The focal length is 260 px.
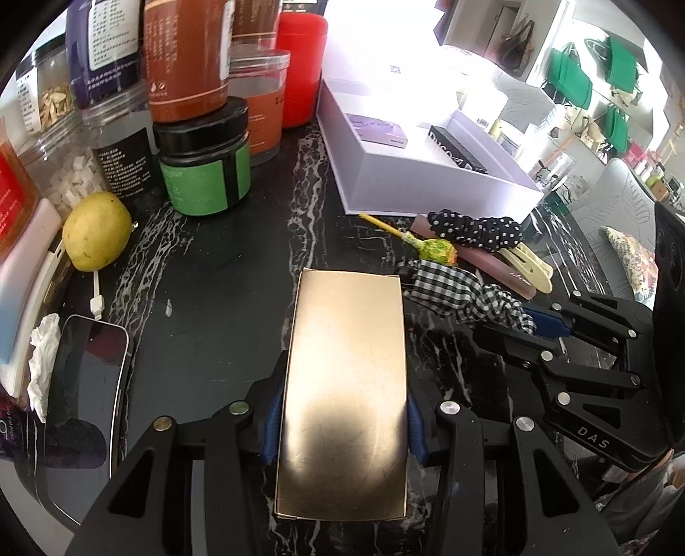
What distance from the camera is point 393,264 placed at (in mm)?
188

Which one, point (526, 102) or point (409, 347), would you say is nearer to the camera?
point (409, 347)

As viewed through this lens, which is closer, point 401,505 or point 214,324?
point 401,505

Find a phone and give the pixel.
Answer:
(92,377)

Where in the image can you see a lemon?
[96,231]

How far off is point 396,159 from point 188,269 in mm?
162

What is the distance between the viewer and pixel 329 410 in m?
0.083

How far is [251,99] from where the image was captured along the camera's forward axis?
0.536 feet

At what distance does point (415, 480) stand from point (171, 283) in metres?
0.190

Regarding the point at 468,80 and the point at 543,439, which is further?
the point at 468,80

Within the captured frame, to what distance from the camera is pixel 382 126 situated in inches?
11.01

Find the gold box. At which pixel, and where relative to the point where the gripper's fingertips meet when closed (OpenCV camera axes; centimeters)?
(344, 377), offset (0.2, -0.4, -4.1)

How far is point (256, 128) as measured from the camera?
0.617 ft

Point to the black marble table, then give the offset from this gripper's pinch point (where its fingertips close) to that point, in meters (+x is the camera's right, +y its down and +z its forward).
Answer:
[205,291], offset (-0.084, -0.034, 0.019)

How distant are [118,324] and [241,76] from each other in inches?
7.90

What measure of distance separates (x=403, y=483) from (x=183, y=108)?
218 millimetres

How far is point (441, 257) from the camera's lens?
0.564 ft

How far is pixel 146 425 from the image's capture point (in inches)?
3.93

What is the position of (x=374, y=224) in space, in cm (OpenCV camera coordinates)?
(2.5, -4.8, 18.8)

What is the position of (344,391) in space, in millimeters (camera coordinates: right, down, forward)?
(1, 35, 87)

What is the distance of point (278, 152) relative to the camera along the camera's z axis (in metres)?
0.241
